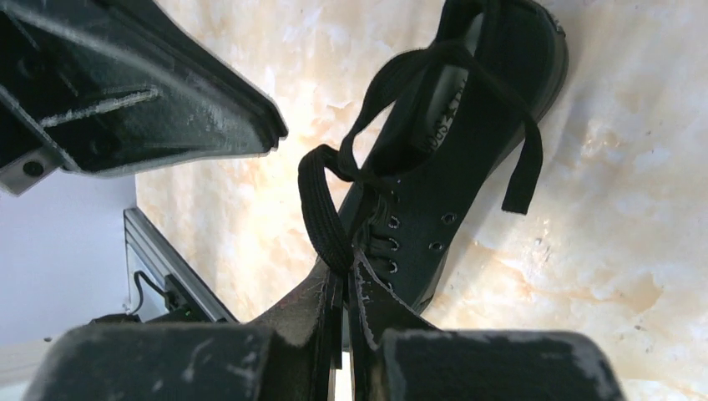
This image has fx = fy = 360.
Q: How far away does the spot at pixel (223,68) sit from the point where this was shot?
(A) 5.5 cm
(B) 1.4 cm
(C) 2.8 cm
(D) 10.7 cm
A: D
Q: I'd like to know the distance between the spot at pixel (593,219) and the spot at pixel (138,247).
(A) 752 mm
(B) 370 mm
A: A
